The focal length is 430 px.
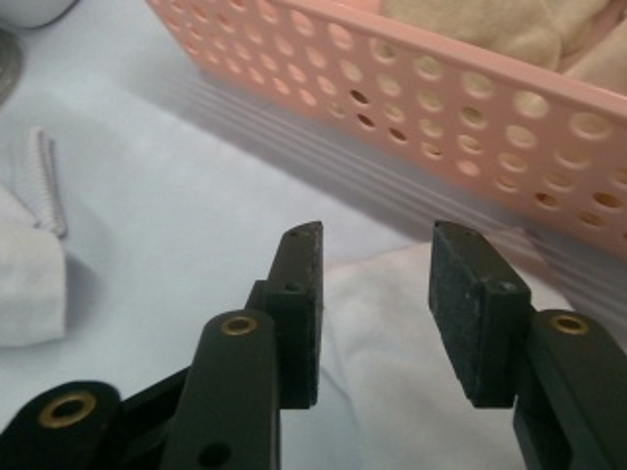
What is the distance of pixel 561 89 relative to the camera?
9.3 centimetres

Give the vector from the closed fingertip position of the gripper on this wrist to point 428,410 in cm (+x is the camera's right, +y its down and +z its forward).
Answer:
(2.1, 5.1, 2.5)

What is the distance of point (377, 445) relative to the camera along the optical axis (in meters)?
0.140

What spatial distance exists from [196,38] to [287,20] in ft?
0.253

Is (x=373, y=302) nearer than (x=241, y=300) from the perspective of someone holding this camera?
Yes

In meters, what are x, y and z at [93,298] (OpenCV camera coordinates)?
(-0.101, 0.029, 0.202)

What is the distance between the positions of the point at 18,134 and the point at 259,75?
6.21 inches

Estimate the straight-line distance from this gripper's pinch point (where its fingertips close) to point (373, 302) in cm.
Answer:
4.3

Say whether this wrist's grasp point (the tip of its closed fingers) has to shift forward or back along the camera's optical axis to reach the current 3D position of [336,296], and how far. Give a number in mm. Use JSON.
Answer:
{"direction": "forward", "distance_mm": 44}

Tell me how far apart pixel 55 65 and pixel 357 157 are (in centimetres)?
20.7

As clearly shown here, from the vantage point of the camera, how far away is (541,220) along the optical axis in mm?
157

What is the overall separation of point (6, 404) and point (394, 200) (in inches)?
7.48

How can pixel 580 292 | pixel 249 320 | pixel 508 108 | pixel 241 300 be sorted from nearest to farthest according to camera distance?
1. pixel 249 320
2. pixel 508 108
3. pixel 580 292
4. pixel 241 300

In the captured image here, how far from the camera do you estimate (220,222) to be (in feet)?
0.658

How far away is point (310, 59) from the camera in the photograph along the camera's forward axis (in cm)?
15.5

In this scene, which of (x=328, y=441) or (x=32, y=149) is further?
(x=32, y=149)

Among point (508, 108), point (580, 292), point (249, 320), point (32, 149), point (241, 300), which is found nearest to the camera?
point (249, 320)

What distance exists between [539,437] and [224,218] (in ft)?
0.531

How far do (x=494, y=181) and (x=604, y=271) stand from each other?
5.3cm

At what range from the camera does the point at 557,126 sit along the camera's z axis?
107 mm

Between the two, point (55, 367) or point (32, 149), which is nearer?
point (55, 367)

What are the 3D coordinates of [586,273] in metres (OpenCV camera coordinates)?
(0.102, 0.014, 0.152)

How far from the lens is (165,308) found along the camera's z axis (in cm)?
19.1

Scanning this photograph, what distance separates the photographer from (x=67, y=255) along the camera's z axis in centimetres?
21.5

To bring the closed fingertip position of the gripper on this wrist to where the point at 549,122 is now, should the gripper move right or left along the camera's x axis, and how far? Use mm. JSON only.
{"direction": "right", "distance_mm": 46}

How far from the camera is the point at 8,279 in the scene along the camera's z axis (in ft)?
0.566

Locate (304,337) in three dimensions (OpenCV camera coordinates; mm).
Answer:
(-1, 18, 76)
